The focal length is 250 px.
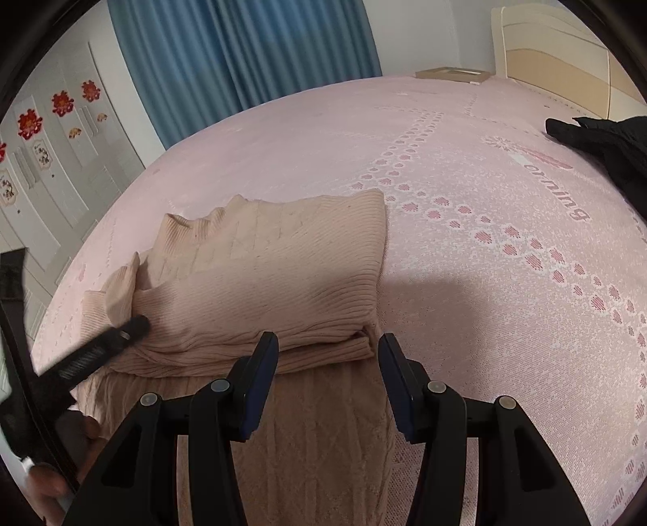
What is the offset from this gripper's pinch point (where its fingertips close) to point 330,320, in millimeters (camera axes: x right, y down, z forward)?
(0, -10, 16)

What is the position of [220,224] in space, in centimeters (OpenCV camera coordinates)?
(-13.1, -6.2, 27.7)

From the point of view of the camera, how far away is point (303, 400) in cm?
13.2

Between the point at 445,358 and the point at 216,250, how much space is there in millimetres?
233

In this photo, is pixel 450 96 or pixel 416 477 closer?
pixel 416 477

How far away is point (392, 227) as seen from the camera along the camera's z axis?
21.8 cm

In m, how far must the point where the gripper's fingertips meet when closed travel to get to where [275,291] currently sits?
0.061

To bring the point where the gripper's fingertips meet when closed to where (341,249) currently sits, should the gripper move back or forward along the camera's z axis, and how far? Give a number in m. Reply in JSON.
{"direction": "forward", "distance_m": 0.058}

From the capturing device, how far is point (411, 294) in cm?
16.9

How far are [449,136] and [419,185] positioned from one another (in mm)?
182

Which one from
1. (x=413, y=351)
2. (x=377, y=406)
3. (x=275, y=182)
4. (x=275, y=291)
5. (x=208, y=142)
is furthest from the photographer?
(x=208, y=142)

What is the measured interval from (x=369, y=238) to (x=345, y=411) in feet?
0.417

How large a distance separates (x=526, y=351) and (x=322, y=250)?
16.5 cm

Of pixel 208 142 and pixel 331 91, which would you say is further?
pixel 331 91

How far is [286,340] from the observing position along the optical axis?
0.471 feet

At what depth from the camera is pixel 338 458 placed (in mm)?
106

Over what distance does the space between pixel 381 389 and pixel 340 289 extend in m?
0.067

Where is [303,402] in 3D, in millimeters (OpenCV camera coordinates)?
(-15, 74, 132)

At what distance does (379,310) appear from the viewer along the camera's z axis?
16.7 cm

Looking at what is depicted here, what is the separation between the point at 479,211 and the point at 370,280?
0.145m

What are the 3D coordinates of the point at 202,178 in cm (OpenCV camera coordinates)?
(-26.7, -20.5, 45.2)

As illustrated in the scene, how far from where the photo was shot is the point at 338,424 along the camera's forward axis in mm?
119

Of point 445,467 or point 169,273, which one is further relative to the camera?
point 169,273

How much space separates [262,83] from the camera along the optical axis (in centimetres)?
138.5

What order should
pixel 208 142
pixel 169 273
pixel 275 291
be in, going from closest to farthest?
pixel 275 291, pixel 169 273, pixel 208 142

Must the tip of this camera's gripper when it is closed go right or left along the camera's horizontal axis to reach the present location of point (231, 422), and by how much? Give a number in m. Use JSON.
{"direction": "left", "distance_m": 0.030}

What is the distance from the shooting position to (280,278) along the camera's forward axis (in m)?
0.177
